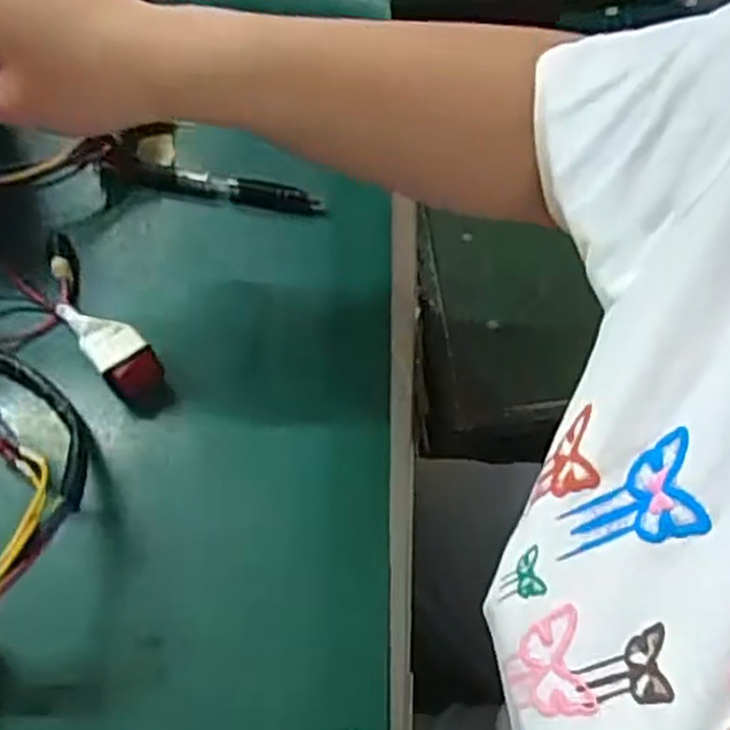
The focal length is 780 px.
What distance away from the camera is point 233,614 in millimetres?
418

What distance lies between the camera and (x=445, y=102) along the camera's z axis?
443mm

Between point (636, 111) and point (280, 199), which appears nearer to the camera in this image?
point (636, 111)

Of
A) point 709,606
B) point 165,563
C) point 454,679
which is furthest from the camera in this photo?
point 454,679

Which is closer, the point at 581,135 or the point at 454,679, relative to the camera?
the point at 581,135

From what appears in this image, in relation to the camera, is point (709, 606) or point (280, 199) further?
point (280, 199)

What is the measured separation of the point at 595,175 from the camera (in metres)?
0.364

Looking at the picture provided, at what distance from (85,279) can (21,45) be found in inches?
6.49

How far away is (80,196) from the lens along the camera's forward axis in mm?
558

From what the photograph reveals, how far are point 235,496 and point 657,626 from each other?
0.265 m

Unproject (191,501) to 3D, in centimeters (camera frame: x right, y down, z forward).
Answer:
(-9.6, 8.3, 44.9)

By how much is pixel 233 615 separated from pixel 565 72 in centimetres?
32.0

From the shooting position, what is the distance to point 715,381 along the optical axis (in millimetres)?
259

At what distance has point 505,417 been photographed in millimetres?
805

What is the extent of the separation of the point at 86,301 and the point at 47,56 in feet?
0.537

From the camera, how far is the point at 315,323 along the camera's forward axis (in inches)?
20.52

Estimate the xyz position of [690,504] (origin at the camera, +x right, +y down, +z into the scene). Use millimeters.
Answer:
(113, 50, 256)

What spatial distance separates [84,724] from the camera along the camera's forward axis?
1.244 feet

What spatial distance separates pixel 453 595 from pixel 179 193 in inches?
15.09

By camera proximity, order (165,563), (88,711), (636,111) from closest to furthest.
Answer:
(636,111), (88,711), (165,563)

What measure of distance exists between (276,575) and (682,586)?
24.6 cm

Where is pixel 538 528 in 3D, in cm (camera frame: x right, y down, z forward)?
(7.3, 7.0, 31.1)

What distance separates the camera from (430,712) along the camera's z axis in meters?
0.607
